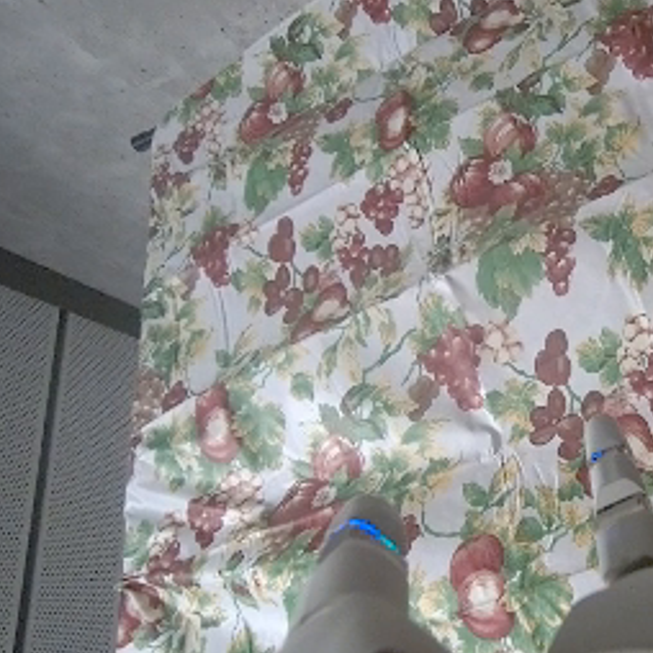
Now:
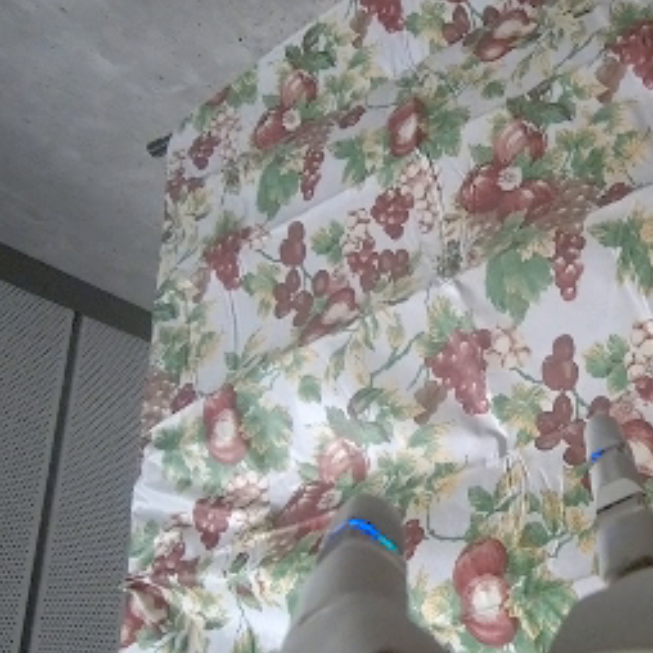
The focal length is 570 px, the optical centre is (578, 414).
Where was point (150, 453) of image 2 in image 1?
[142, 453]
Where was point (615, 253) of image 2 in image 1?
[607, 247]
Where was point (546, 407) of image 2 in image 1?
[539, 402]
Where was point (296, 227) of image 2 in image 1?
[286, 222]
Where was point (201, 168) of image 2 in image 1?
[187, 163]
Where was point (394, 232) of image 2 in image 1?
[384, 227]
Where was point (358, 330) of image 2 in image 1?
[350, 326]
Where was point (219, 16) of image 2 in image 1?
[202, 7]
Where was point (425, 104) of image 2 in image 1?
[413, 96]
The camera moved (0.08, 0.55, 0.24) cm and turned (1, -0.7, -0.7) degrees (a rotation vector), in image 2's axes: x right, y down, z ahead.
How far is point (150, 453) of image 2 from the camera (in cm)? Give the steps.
Match in image 1: (142, 453)
Lens distortion: small
With the camera's turn undone = (142, 453) rotated by (-1, 0.7, 0.7) degrees = (152, 457)
Shift in y = 457 − 453 = 4 px, too small to triangulate
Depth by eye ≈ 72.2 cm
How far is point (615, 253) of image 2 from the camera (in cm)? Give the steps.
Match in image 1: (607, 247)
Lens distortion: small, but non-square pixels can throw off triangulation
Depth by eye ≈ 60.4 cm
